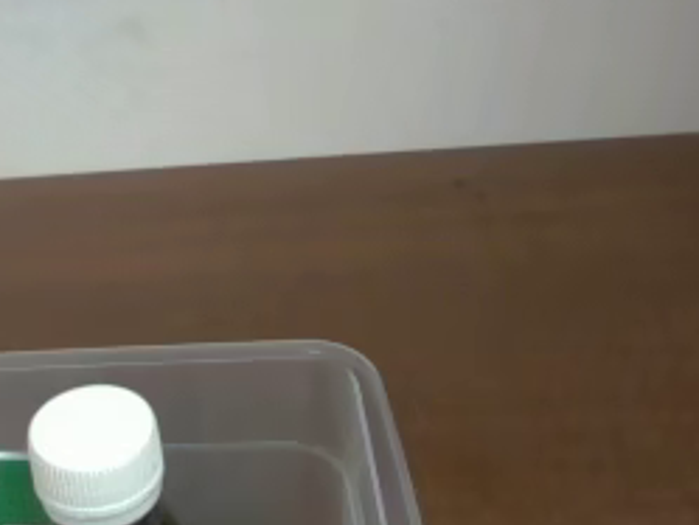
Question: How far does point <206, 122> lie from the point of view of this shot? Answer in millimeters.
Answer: 625 millimeters

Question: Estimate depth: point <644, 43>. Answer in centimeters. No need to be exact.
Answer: 63 centimeters

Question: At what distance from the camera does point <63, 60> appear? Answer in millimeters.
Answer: 592 millimeters

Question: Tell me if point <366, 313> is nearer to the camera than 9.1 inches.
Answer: nope

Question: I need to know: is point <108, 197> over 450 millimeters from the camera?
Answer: yep

